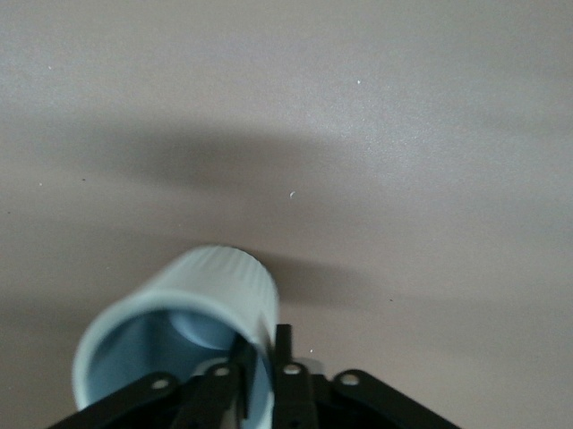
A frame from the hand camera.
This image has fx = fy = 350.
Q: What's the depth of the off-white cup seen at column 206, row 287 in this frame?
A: Roughly 16.5 cm from the viewpoint.
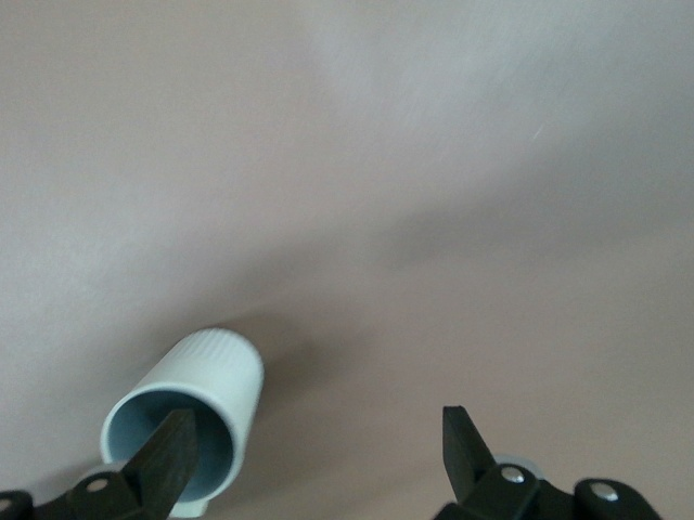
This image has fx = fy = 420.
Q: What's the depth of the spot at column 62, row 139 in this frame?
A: Roughly 29.8 cm from the viewpoint.
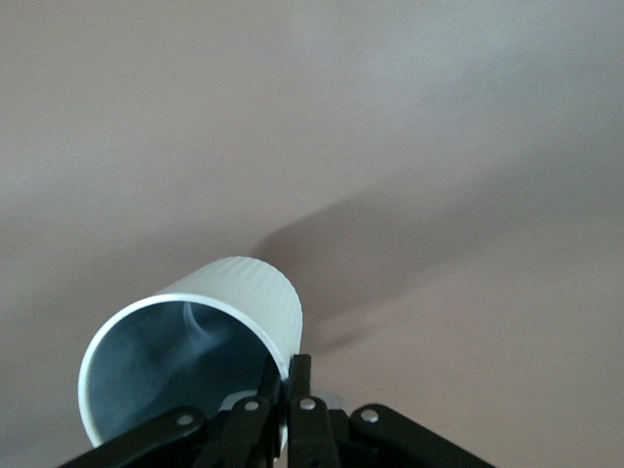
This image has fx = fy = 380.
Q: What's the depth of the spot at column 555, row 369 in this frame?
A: Roughly 29.9 cm from the viewpoint.
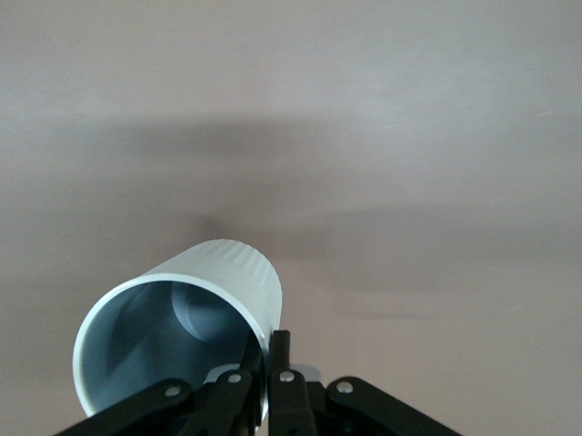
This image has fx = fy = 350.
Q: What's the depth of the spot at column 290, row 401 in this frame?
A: Roughly 10.0 cm from the viewpoint.
